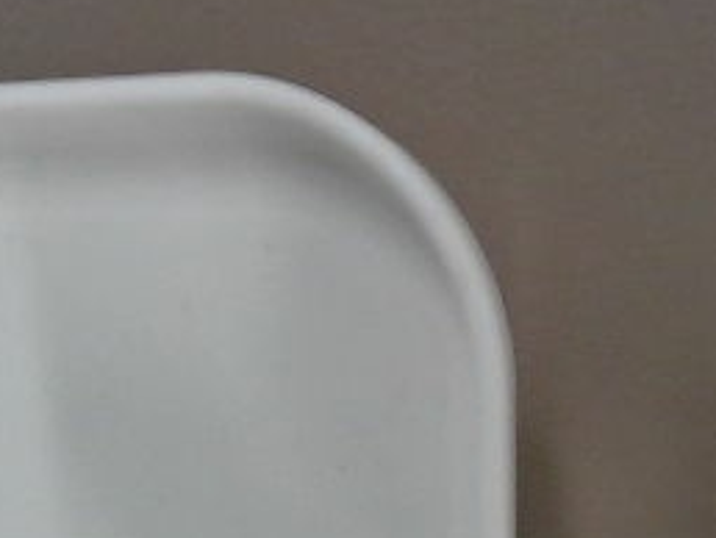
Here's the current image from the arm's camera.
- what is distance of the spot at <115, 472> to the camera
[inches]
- 8.6 inches
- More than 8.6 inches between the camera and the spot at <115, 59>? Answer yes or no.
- yes
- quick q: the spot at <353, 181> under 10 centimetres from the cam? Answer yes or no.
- no
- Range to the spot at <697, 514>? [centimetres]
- 23.0 centimetres
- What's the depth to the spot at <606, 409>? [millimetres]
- 236 millimetres
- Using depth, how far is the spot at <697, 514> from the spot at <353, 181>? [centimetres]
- 8.7 centimetres
